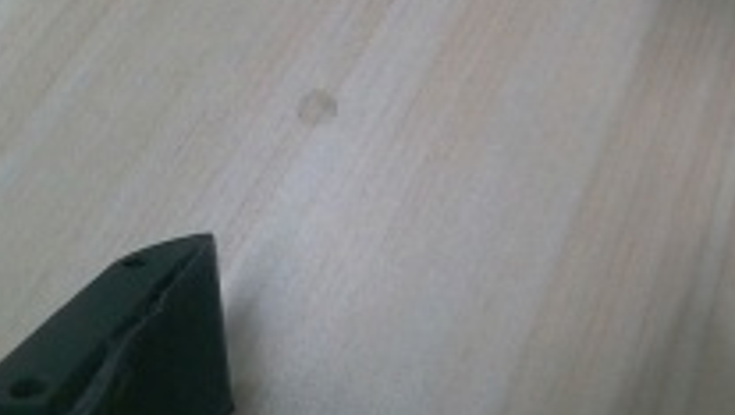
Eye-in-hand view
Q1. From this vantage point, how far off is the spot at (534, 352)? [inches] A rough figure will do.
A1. Around 4 in.

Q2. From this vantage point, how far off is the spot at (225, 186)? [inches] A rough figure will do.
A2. Around 5 in.

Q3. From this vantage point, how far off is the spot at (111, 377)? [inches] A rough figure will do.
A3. Around 3 in.

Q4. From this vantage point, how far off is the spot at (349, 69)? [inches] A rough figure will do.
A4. Around 5 in.

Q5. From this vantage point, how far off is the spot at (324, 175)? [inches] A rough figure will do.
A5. Around 5 in.

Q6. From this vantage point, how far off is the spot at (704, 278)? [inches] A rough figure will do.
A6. Around 4 in.

